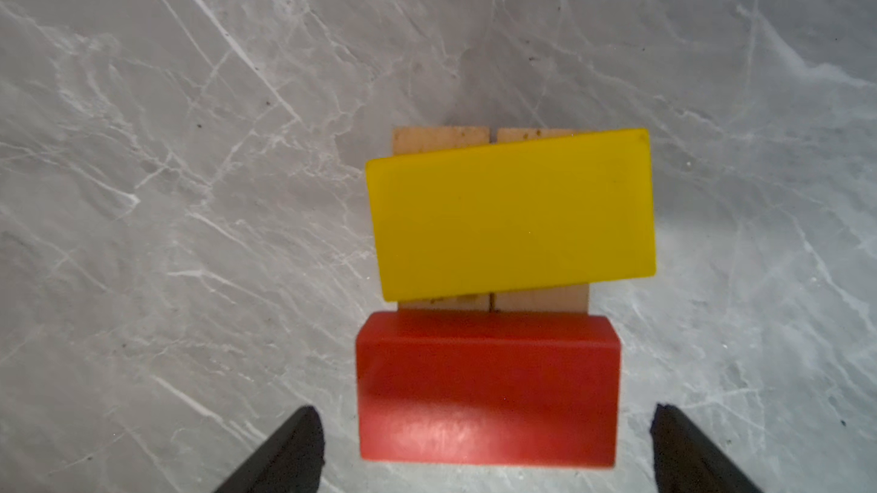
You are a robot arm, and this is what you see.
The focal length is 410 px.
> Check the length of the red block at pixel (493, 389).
approx. 59mm
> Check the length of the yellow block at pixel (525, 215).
approx. 59mm
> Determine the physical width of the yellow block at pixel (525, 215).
approx. 29mm
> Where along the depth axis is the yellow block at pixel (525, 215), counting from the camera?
approx. 86mm
